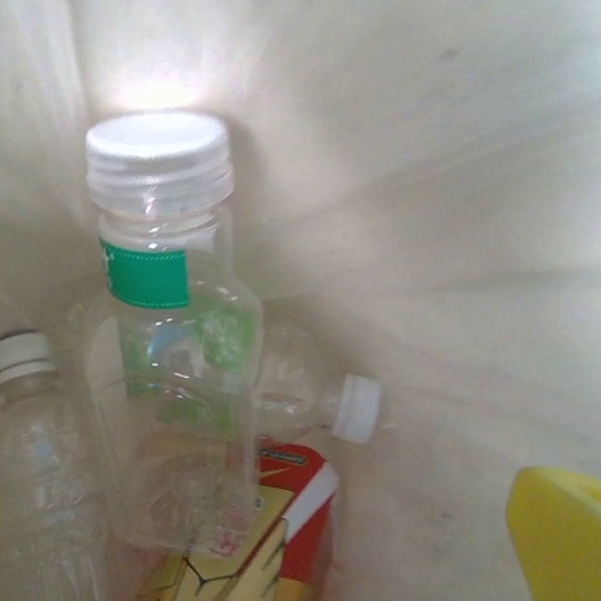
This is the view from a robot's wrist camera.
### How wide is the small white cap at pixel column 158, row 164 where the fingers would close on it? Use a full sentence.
The real width of the small white cap at pixel column 158, row 164 is roughly 4.0 cm.

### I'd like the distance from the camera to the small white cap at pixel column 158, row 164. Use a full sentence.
The estimated depth of the small white cap at pixel column 158, row 164 from the camera is 14.4 cm.

